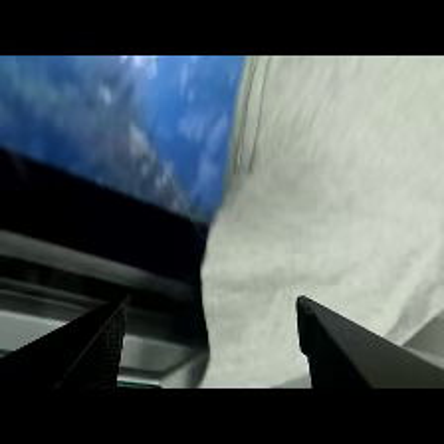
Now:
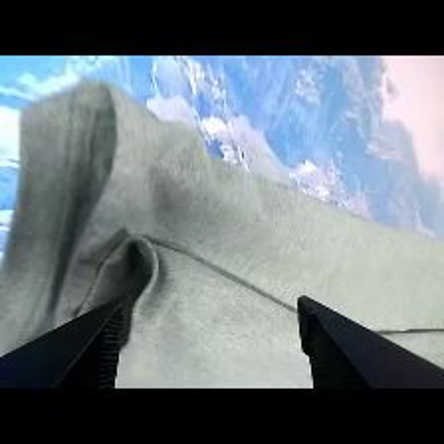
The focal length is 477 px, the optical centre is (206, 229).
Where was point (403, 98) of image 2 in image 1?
out of view
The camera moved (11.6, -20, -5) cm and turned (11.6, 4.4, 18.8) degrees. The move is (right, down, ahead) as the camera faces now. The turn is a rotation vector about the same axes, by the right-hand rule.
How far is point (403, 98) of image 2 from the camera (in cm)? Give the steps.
In image 1: out of view, so can't triangulate
Depth ≈ 35.6 cm
